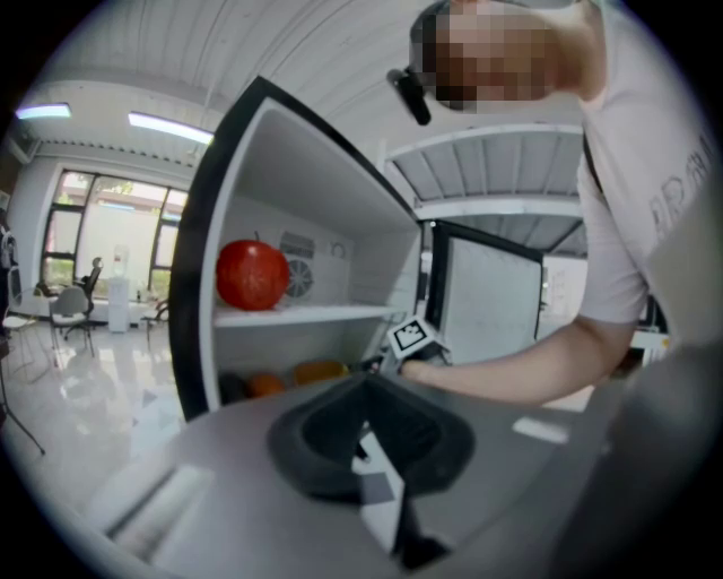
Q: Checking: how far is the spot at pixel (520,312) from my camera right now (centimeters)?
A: ~37.8cm.
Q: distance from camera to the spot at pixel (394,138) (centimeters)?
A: ~143.8cm.
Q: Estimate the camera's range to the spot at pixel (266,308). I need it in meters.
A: ~0.160m.
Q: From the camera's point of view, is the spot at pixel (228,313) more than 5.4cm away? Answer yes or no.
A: Yes.
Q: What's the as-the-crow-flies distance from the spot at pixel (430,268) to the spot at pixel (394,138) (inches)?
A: ~74.2in.
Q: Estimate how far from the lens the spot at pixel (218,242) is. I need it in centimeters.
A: ~9.6cm.
